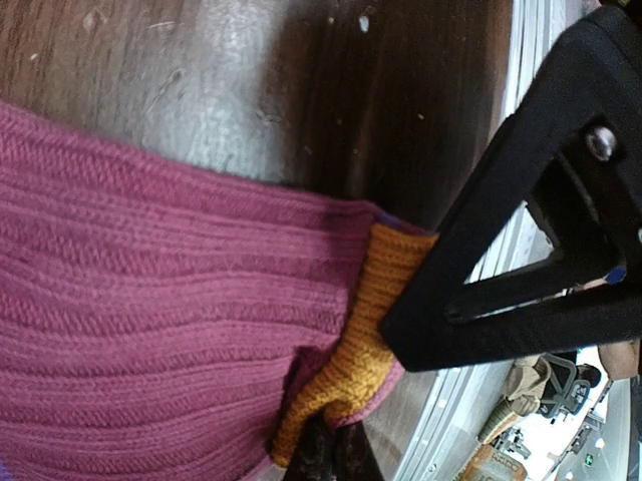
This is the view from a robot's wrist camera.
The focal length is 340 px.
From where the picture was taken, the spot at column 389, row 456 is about 18.6 centimeters away.
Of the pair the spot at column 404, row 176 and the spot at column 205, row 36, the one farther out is the spot at column 404, row 176.
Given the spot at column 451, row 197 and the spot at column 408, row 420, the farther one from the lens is the spot at column 408, row 420.
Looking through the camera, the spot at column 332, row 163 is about 7.6 centimeters away.
